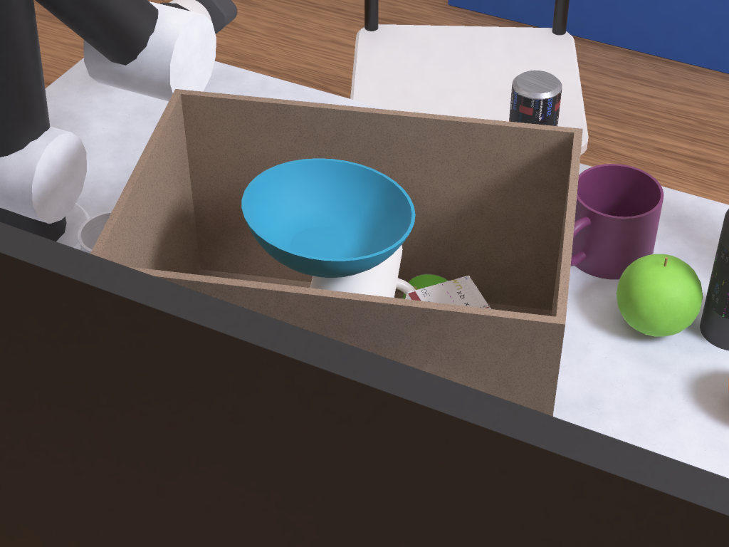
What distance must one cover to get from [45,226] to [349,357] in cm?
78.3

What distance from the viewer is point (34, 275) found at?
2.219 ft

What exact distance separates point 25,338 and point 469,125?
0.576 metres

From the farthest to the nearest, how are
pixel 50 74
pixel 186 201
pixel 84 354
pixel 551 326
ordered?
pixel 50 74, pixel 186 201, pixel 551 326, pixel 84 354

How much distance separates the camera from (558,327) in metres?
0.990

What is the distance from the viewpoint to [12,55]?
1.206m

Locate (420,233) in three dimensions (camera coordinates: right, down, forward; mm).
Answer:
(55, -39, 1283)

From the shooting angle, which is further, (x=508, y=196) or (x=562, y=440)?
(x=508, y=196)

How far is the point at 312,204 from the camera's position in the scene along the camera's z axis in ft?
3.927

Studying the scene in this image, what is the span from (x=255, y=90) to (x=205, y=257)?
34.4cm

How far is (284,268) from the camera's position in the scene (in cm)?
134.4

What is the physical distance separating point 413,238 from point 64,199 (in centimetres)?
35.2

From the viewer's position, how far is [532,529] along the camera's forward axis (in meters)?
0.614

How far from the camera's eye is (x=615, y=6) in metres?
3.407

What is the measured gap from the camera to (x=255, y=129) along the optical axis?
123.6 cm

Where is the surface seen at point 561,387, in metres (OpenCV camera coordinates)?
(0.187, 0.108, 1.242)

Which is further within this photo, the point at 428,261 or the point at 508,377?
the point at 428,261
